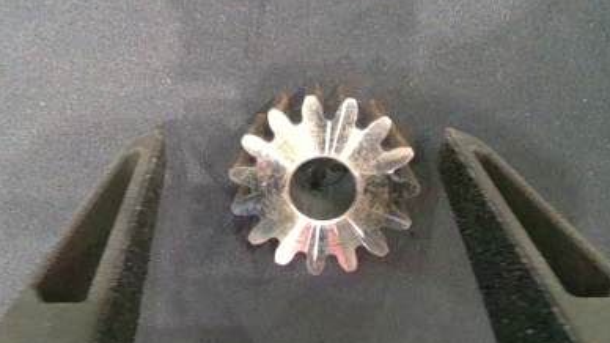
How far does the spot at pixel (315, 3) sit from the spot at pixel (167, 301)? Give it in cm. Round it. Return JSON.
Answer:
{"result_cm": 9}
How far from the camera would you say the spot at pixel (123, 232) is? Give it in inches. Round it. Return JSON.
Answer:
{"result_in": 3}
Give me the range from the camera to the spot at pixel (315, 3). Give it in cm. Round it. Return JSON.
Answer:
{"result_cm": 12}
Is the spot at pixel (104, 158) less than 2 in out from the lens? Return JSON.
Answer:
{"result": false}
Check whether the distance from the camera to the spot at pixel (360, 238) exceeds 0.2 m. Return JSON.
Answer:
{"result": false}
